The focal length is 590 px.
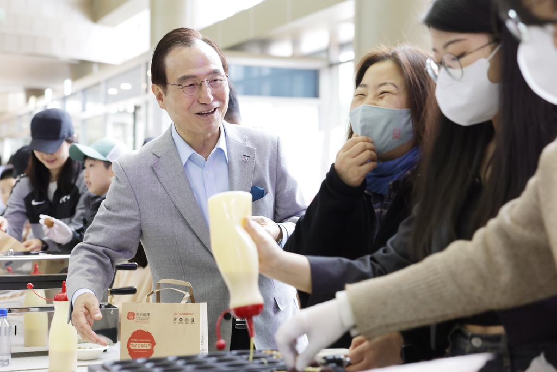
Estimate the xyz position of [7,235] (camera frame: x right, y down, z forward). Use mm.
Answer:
(-1400, 256, 3068)

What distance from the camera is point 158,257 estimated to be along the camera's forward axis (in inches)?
87.0

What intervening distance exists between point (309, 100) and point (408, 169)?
808 cm

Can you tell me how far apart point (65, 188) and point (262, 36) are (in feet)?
17.4

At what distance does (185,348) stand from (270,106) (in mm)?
7875

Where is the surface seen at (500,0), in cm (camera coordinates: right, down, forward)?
(37, -31, 99)

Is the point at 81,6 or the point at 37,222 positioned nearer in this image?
the point at 37,222

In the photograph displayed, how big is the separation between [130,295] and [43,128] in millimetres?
1458

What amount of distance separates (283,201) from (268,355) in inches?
44.3

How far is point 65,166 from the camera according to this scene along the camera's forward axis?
4.35m

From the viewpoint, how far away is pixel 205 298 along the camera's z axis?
2166 mm

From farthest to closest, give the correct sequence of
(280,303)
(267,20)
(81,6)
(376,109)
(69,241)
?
1. (81,6)
2. (267,20)
3. (69,241)
4. (280,303)
5. (376,109)

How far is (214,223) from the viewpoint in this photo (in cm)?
113

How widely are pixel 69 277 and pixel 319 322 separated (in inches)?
47.9

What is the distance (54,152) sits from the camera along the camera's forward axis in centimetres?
421

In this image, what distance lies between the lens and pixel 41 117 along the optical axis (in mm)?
4309

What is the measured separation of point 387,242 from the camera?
5.34 ft

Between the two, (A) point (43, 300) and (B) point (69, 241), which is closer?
(A) point (43, 300)

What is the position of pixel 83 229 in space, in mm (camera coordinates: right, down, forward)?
(-1288, 287, 3924)

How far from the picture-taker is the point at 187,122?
2.24m

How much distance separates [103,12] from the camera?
464 inches

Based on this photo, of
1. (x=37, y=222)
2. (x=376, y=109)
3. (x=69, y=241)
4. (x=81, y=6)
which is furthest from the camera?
(x=81, y=6)

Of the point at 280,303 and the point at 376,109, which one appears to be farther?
the point at 280,303
